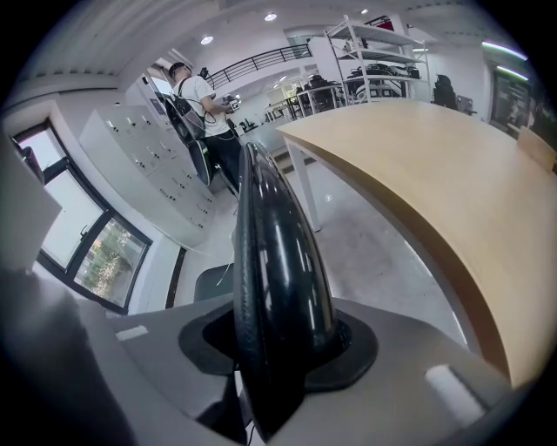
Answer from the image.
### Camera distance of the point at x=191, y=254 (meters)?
1.44

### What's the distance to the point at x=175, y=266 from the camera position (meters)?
1.28

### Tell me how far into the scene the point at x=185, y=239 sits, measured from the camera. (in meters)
1.38

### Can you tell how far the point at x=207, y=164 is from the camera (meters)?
1.01

